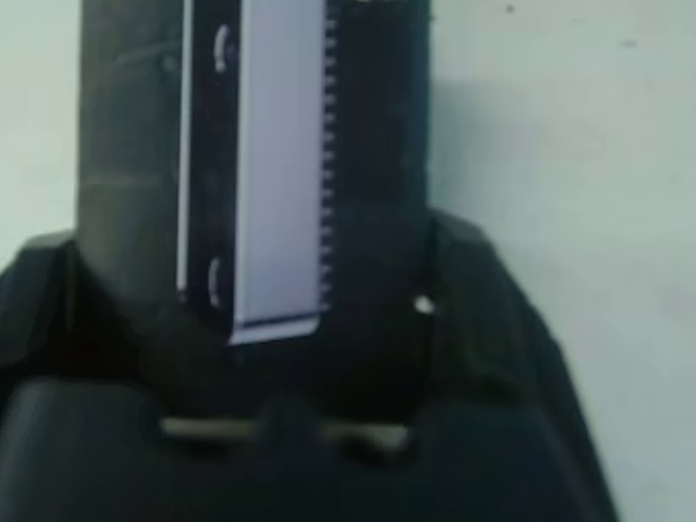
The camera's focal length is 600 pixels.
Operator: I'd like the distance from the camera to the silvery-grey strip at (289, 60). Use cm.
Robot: Roughly 9.0 centimeters.
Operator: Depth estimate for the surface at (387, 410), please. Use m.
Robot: Somewhere near 0.097 meters.
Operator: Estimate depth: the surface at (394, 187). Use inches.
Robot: Somewhere near 3.9 inches.
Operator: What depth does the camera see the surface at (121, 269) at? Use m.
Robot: 0.093 meters from the camera.
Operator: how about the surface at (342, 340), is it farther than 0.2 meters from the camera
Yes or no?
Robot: No
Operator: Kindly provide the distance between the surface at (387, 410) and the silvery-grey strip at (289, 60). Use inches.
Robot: Best guess: 2.2 inches.
